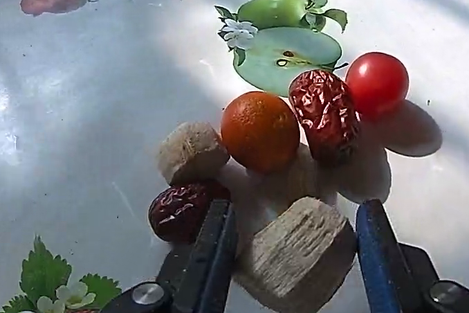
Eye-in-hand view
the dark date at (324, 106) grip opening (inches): 0.9
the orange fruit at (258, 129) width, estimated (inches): 1.3
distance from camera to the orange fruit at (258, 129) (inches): 6.5
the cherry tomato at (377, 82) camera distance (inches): 7.5
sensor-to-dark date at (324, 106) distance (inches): 7.0
